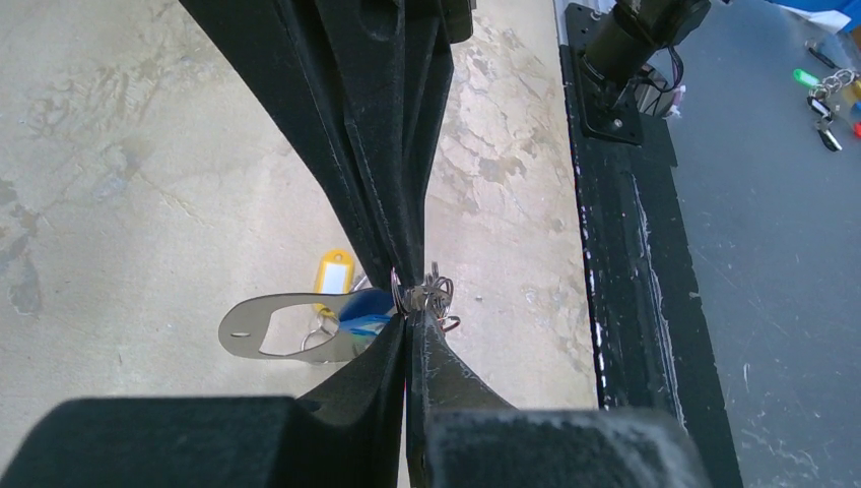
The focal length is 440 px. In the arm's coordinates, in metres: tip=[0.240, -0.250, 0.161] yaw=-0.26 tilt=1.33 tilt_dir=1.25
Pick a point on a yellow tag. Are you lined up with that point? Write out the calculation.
Yellow tag: pixel (336, 269)
Going straight down, the gripper lands at: (413, 319)
Gap right in the image ≈ -0.025 m
Gap up in the image ≈ 0.080 m
Image right, in the arm's axes = (cos(yaw), sin(yaw)) = (cos(-0.26), sin(-0.26)) = (0.966, -0.257)
Image up, in the arm's axes = (-sin(yaw), cos(yaw)) = (0.257, 0.966)
Move = gap right · image right + gap up · image up = -0.025 · (0.966, -0.257) + 0.080 · (0.257, 0.966) = (-0.004, 0.084) m
Goal = tip + move = (0.240, -0.250) + (-0.004, 0.084) = (0.236, -0.166) m
Length of the move = √((-0.004)² + 0.084²) = 0.084 m
Lined up (within 0.02 m)? 0.084 ≥ 0.02, so no
